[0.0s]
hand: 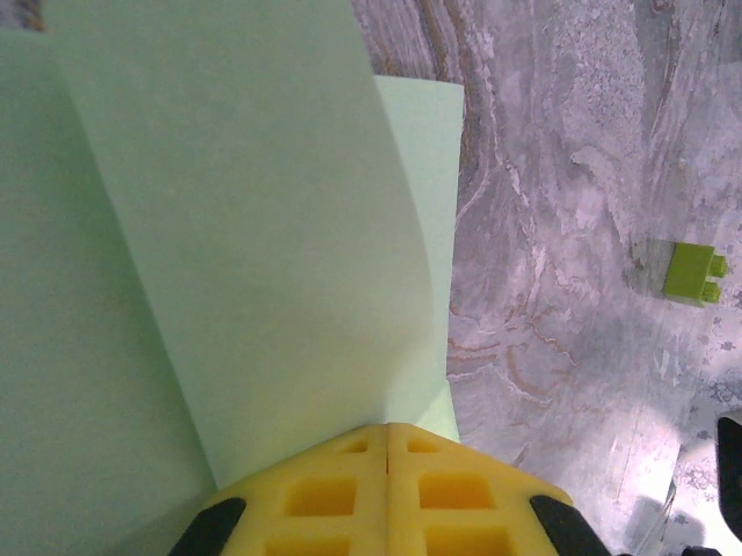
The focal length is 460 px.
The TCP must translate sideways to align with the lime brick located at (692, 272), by 17.9 centimeters to the right.
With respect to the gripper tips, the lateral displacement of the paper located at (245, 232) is 1.8 centimeters to the left.
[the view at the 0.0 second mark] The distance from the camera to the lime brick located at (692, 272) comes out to 25.9 centimeters.
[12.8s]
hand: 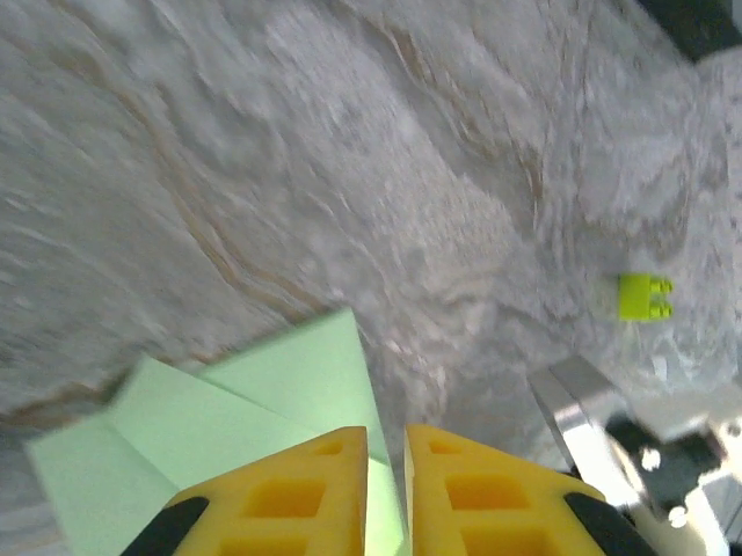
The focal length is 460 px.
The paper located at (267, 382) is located 6.4 centimeters from the end effector's fingertips.
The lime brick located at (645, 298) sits 27.1 centimeters from the gripper's fingertips.
